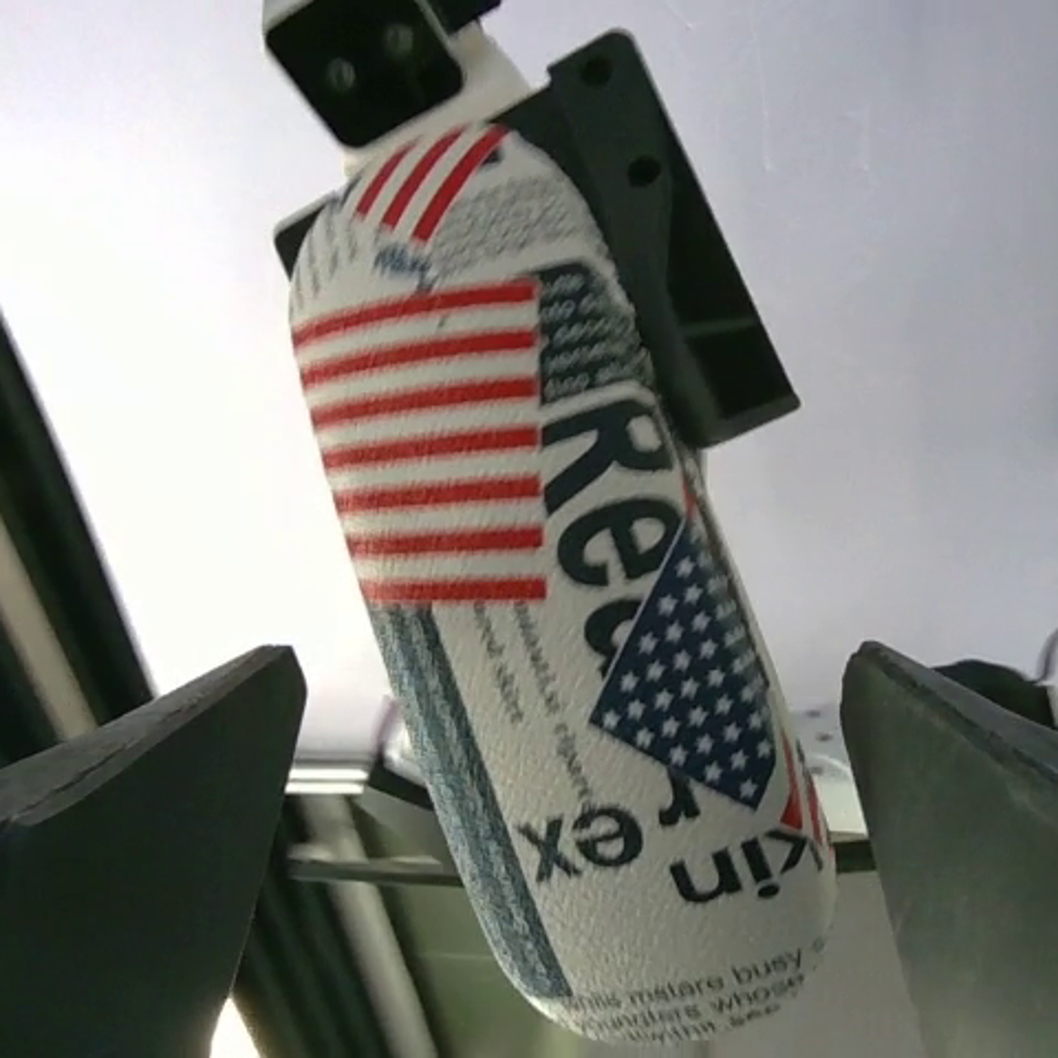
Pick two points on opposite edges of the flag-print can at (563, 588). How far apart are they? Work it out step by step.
True size ≈ 5.9 cm
Endpoints: (385, 655), (717, 531)
Size in the image = sqrt((717 - 385)^2 + (655 - 531)^2) = 354 px
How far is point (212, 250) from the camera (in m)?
0.766
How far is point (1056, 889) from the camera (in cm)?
8.2
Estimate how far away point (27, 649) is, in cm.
220.1
